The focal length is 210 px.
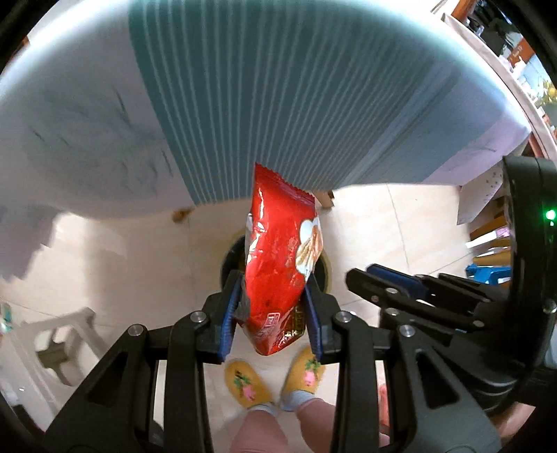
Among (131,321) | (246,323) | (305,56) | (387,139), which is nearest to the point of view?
(305,56)

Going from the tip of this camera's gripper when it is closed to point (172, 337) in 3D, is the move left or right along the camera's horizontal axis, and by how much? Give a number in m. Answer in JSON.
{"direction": "left", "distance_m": 0.036}

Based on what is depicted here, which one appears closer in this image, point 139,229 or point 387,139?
point 387,139

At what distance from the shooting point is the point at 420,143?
130mm

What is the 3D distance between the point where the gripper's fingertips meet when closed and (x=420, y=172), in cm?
17.7

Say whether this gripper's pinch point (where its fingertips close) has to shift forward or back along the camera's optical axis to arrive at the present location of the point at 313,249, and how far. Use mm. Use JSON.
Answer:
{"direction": "back", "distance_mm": 37}

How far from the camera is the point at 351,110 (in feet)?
0.319

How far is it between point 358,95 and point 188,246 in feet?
2.296

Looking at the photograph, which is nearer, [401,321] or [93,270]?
[401,321]

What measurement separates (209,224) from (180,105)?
0.668m

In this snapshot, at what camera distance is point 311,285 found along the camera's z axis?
4.01 inches

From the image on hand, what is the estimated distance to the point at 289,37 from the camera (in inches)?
2.24

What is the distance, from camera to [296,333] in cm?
10.0

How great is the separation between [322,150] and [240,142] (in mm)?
52

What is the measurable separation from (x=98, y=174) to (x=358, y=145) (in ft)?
0.540

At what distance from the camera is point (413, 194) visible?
2.504 ft

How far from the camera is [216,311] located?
8.4cm

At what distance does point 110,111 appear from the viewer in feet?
0.206

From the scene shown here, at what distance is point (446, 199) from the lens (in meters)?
0.798

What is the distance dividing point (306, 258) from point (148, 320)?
2.478 ft

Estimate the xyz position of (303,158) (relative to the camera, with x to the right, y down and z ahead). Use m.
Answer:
(0.019, -0.039, 0.132)

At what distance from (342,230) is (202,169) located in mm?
623

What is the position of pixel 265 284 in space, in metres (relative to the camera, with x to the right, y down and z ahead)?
(-0.003, 0.026, 0.084)

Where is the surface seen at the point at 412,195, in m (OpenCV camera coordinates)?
(0.587, -0.107, 0.762)

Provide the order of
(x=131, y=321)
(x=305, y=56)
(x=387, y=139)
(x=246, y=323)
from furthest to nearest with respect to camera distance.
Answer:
(x=131, y=321) > (x=387, y=139) > (x=246, y=323) > (x=305, y=56)

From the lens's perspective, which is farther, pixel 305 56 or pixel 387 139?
pixel 387 139

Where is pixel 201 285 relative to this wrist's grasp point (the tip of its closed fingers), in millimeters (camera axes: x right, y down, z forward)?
(-240, 180, 529)
